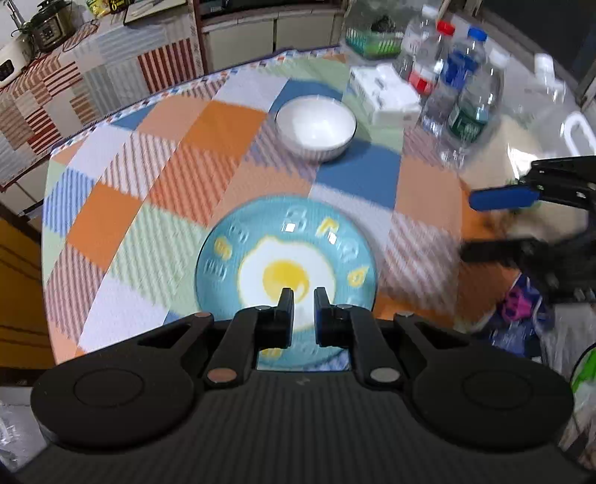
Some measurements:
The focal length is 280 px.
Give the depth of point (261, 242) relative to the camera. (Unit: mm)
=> 336
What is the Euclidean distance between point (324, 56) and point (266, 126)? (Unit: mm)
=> 293
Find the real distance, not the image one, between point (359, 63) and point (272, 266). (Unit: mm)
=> 453
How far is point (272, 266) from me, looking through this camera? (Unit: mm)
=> 324
